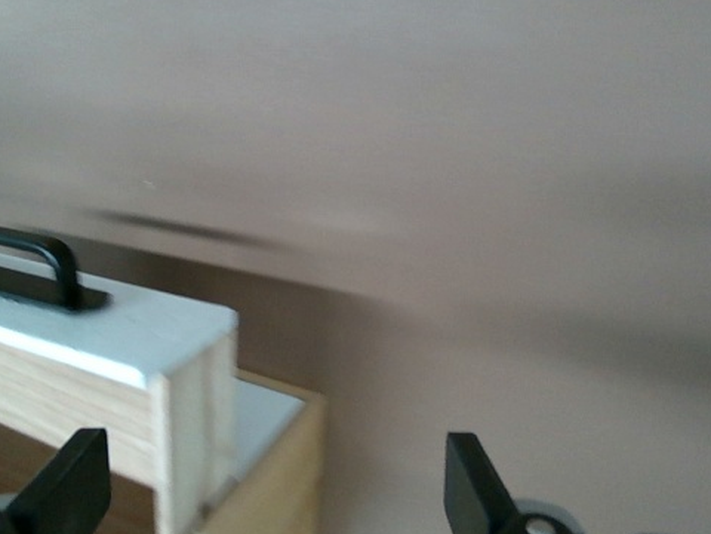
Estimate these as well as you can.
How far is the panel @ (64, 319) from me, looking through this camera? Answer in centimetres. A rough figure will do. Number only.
29
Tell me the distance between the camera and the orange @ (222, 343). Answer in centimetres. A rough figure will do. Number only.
Not found
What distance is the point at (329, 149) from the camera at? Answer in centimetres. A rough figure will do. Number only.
39
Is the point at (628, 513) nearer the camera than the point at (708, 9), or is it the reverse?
point at (708, 9)
